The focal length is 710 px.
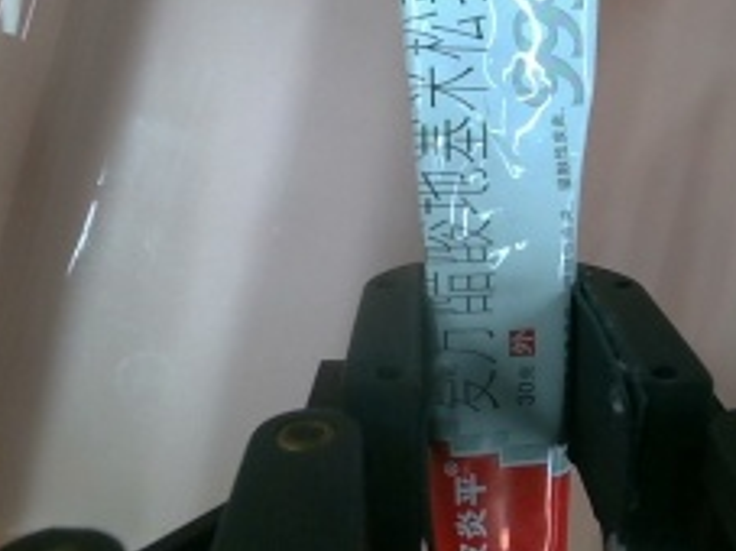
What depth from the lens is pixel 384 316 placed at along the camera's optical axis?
0.090m

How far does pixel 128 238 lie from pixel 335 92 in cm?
7.4

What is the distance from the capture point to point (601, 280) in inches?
3.77

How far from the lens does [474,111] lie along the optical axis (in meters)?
0.088

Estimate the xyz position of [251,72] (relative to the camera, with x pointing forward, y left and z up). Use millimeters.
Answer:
(211, 34, 59)

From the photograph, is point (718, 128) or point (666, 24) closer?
point (718, 128)

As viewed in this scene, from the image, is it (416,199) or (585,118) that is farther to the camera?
(416,199)

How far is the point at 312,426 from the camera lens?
0.073m

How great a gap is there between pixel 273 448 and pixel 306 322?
0.148m

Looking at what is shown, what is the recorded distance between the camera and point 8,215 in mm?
202

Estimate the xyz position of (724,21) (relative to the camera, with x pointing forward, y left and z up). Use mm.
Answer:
(136, -72, 52)

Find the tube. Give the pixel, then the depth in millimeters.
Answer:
(497,196), 90 millimeters

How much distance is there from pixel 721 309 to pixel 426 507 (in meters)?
0.069

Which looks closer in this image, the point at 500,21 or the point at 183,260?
the point at 500,21

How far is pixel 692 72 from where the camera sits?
0.473ft

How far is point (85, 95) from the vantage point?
0.203 meters

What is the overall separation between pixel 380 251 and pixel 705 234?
0.110 metres

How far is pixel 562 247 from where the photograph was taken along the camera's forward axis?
92 mm
